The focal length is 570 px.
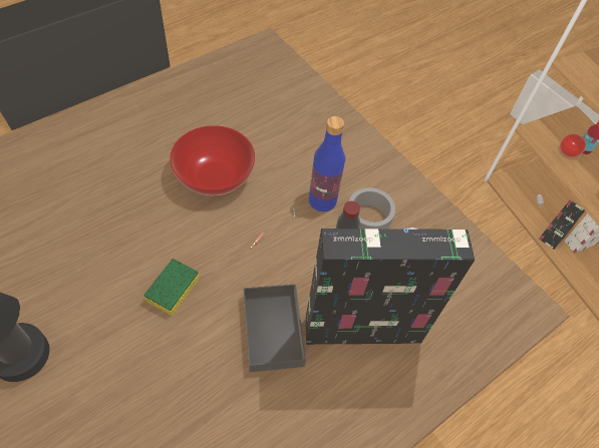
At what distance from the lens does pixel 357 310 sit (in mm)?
894

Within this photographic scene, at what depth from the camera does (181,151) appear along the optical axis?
1.188 meters

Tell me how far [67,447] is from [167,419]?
0.510 ft

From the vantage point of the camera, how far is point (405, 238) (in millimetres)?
784

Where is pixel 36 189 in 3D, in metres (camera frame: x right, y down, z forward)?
(-0.535, -0.069, 1.157)

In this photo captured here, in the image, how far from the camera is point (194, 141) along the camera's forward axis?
1207mm

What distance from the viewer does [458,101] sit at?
257.5 cm

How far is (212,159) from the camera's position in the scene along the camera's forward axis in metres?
1.224

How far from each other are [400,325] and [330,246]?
0.861 feet

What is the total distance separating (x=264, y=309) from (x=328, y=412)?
217 millimetres

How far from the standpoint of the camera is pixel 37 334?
95.0cm

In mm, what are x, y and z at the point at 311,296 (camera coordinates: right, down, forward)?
(20, 118, 918)

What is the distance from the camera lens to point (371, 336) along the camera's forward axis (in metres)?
0.985

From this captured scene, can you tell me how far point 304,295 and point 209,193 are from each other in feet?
0.909

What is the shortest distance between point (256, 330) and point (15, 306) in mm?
392

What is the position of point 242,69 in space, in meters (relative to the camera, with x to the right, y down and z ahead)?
(-0.140, -0.380, 1.396)

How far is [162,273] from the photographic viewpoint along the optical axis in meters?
1.038
